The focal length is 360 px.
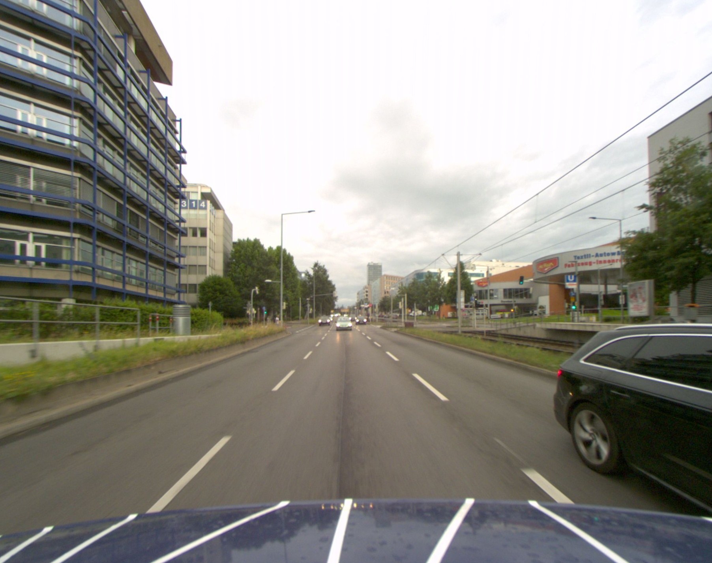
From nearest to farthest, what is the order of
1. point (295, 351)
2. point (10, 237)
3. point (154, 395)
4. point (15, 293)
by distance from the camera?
1. point (154, 395)
2. point (295, 351)
3. point (15, 293)
4. point (10, 237)

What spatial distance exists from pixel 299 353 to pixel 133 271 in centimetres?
2068

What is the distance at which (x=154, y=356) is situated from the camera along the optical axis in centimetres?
998

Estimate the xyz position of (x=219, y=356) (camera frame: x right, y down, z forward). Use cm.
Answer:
(-572, 313, 1448)

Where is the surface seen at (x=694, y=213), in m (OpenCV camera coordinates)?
(24.27, -4.69, 27.10)

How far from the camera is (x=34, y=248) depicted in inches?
822

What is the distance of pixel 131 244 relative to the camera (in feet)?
89.7

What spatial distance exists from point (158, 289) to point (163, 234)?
5.35 m

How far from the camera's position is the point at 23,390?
5999mm

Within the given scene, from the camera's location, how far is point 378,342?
21776mm

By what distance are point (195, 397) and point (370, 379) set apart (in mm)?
4234

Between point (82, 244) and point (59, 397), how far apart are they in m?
22.0

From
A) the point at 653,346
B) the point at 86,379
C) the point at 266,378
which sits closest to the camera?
the point at 653,346

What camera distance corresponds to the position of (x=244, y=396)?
7.68 metres

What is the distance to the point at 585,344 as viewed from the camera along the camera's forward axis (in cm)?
380

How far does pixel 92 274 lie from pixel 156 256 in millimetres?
9461

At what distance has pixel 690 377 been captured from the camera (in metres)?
3.44

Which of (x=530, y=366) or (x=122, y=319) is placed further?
(x=122, y=319)

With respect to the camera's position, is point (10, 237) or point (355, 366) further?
point (10, 237)

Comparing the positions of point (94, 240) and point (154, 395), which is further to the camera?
point (94, 240)

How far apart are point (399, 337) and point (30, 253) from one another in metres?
23.2

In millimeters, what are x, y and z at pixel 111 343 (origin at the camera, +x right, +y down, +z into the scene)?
(-7776, 1977, 11061)

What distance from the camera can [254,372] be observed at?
11063mm
